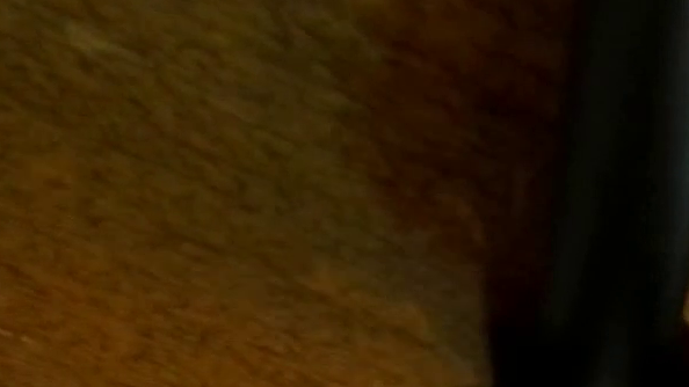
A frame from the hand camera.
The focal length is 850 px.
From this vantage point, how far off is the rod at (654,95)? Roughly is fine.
12 centimeters
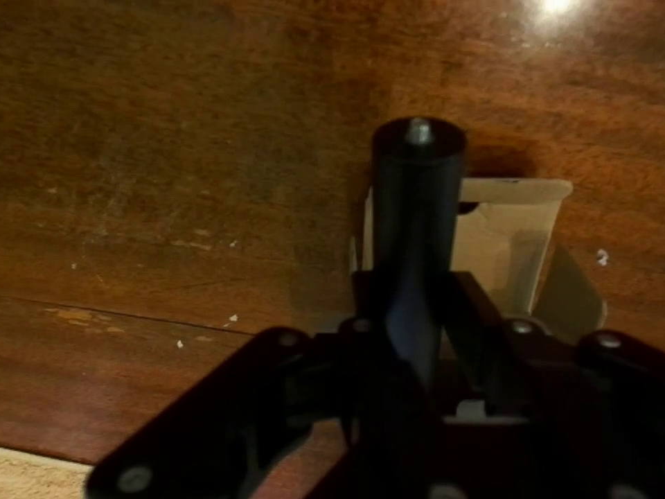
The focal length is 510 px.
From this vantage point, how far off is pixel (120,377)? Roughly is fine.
31 centimeters
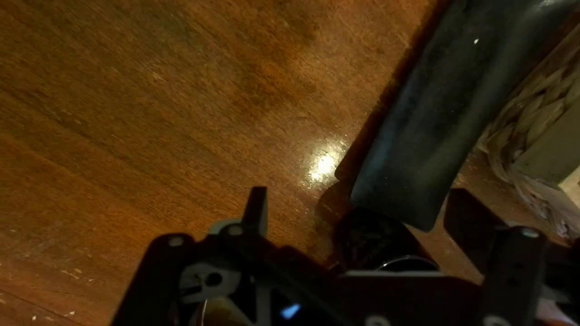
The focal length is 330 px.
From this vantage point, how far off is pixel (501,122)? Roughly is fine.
31 centimeters
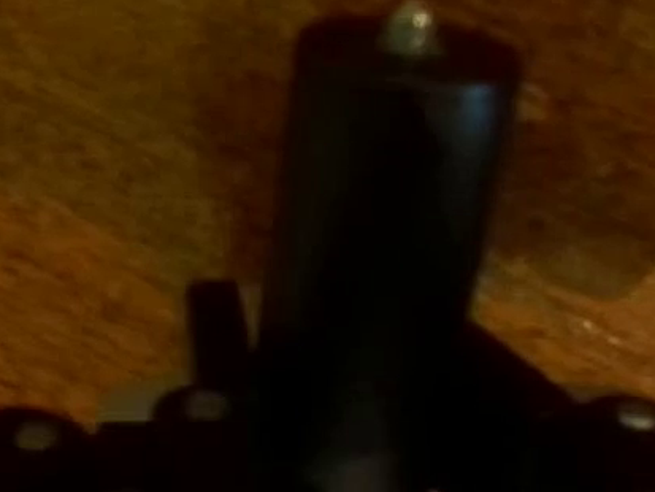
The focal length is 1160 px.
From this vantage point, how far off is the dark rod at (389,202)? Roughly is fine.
14 centimeters
